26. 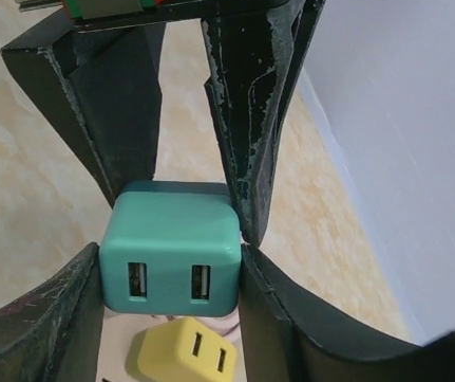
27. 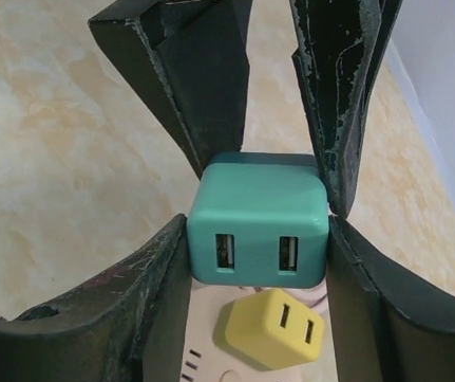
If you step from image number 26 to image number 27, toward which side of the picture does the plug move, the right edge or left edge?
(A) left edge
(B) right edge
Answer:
B
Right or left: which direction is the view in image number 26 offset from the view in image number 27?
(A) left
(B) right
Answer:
B
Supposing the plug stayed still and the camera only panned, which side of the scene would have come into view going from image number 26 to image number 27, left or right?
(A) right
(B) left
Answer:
B
